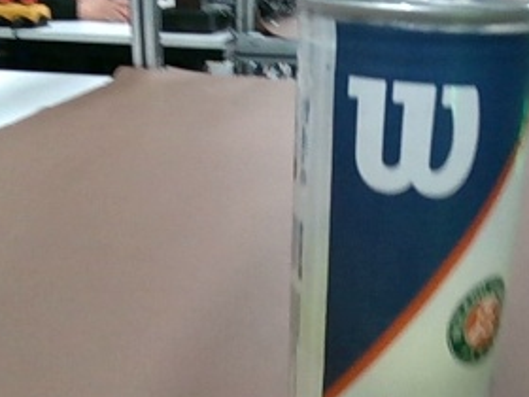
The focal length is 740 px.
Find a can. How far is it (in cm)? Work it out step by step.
Pixel: (405, 278)
Edge pixels: (292, 285), (505, 299)
Apparent span = √((505 − 292)² + (299 − 285)²) = 213 px
Real span ≈ 6.7 cm
Distance = focal length × real span / apparent span = 740 × 6.7 / 213 = 23.3 cm
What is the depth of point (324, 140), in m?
0.21
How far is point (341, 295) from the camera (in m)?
0.22
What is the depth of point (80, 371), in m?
0.42
